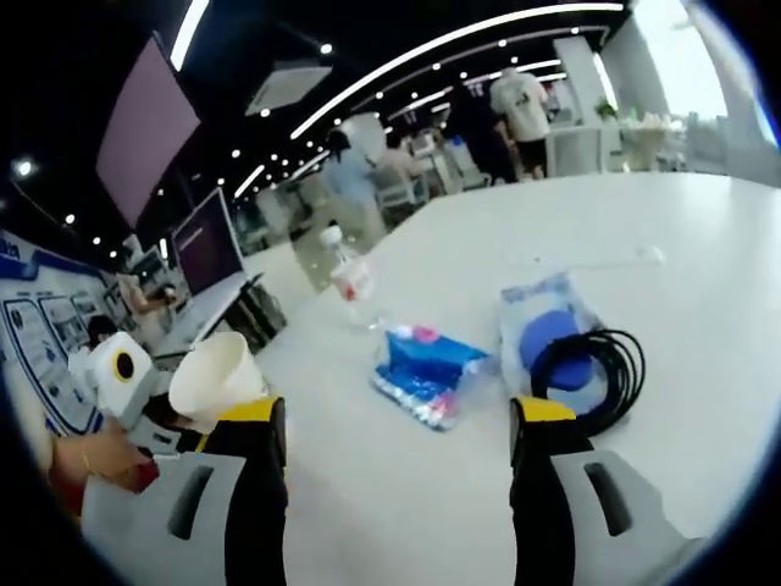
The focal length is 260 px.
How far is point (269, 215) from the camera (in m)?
4.65
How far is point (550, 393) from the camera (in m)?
0.20
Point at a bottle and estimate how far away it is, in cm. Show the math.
Position in the image: (350, 275)
Endpoints: (334, 284), (368, 271)
Size in pixels = sqrt((368 - 334)^2 + (284 - 271)^2) = 36 px
Physical size: about 5.6 cm
Distance = focal length * physical size / size in pixels = 260 * 5.6 / 36 = 40.4 cm
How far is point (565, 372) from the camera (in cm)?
19.8
